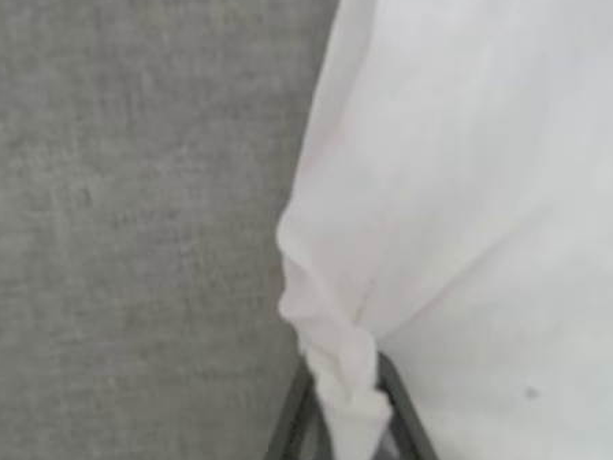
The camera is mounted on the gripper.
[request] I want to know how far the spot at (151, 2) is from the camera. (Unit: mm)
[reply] about 97 mm
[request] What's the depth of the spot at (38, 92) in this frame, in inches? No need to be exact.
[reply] about 4 in
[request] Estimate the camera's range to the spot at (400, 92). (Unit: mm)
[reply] about 94 mm
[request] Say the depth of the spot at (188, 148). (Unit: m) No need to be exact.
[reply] about 0.10 m
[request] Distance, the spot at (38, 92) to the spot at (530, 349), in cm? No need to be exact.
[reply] about 8 cm
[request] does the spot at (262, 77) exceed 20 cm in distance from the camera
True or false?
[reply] false
